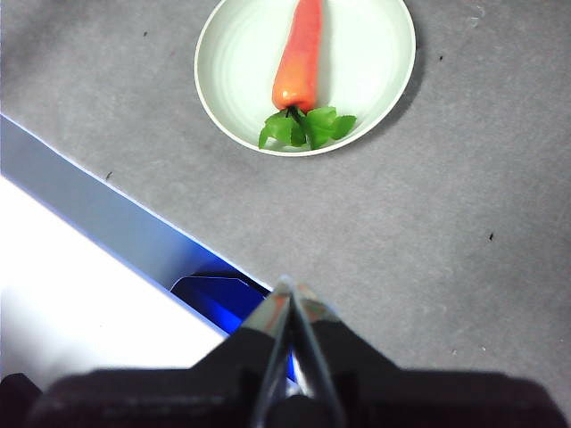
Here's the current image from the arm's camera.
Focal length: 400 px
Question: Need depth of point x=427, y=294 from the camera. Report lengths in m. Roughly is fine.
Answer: 0.31 m.

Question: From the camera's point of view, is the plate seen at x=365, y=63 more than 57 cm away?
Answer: No.

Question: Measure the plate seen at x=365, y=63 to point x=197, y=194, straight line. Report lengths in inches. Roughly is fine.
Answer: 8 in.

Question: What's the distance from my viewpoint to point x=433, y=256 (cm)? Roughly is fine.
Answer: 32 cm.

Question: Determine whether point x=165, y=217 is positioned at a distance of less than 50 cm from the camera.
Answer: Yes.

